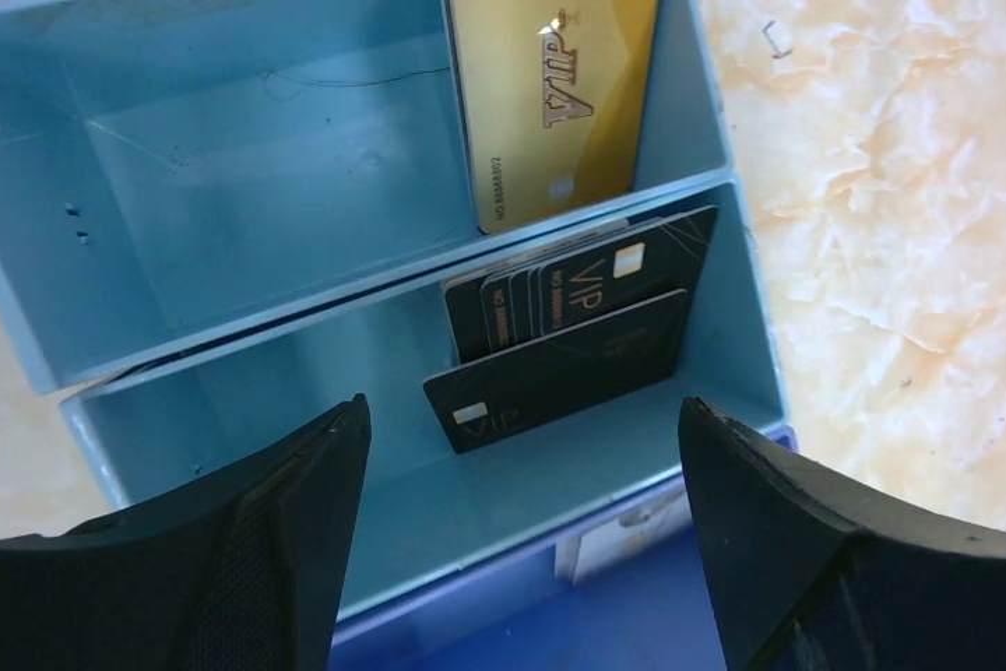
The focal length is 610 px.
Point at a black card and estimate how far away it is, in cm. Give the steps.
Location: (567, 371)
Edges: (439, 418), (683, 329)
Size in pixels = sqrt((683 - 439)**2 + (418 - 329)**2) = 260 px
Actual size ~ 8.5 cm
Depth = focal length * actual size / size in pixels = 610 * 8.5 / 260 = 19.9 cm
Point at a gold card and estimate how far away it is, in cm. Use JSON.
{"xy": [551, 55], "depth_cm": 16.0}
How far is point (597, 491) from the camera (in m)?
0.17
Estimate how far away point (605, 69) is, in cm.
16.7
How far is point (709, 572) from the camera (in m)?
0.13
